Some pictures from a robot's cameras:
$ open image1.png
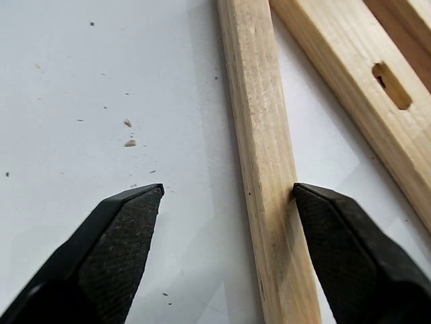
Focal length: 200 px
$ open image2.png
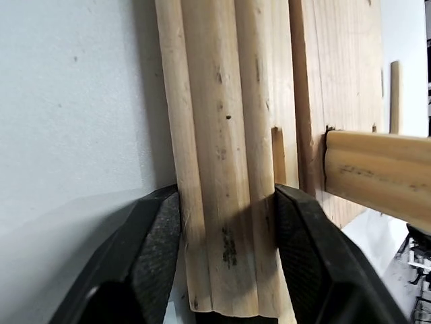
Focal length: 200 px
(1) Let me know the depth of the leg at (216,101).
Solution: 3.1 inches
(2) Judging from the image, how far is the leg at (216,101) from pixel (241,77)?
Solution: 0.6 inches
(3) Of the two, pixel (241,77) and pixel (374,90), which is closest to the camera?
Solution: pixel (241,77)
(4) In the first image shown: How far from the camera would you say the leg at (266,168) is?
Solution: 4.1 inches
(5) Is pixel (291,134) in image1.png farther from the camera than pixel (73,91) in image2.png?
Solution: yes
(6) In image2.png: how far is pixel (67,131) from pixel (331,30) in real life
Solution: 5.7 inches
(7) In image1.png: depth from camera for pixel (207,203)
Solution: 4.6 inches
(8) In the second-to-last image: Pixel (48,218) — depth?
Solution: 4.4 inches
